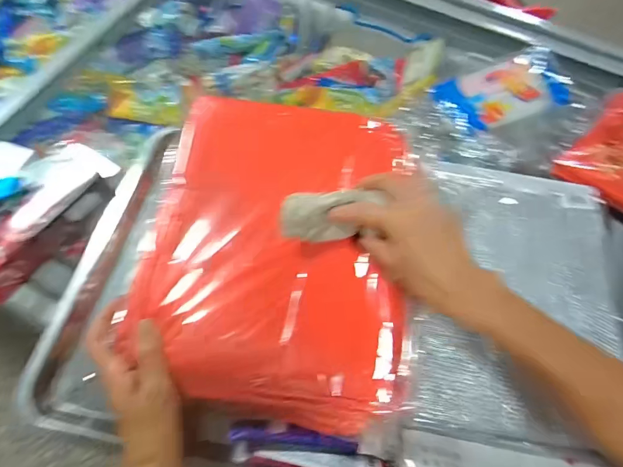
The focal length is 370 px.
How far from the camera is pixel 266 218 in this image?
15.15 inches

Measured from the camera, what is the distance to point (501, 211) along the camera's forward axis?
0.471 metres

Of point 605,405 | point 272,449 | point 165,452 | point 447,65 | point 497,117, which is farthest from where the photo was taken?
point 447,65

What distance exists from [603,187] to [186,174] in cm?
52.3

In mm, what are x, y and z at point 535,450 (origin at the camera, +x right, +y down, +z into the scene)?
(210, 204, 348)

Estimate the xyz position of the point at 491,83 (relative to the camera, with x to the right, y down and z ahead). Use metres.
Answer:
(0.272, -0.228, 0.561)

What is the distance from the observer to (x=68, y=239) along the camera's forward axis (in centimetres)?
45.6

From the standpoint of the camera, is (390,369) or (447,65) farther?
(447,65)

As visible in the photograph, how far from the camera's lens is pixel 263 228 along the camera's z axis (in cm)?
38.1

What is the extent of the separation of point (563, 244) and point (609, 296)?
2.77 inches

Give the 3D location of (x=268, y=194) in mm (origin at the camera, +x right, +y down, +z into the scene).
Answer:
(-46, -42, 395)

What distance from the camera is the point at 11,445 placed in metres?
1.063

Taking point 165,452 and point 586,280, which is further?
point 586,280

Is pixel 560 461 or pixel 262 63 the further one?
pixel 262 63

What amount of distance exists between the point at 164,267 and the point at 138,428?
0.450 feet

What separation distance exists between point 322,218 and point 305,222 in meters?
0.018

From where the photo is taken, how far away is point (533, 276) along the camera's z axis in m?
0.432

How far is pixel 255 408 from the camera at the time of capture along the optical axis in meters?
0.343

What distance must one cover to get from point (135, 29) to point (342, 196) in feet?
1.824

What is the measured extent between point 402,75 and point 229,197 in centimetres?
48.0

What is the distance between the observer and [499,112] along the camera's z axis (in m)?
0.549

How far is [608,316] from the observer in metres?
0.391

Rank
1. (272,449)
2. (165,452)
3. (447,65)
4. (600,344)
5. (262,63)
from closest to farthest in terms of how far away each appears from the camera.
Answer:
(165,452)
(272,449)
(600,344)
(262,63)
(447,65)
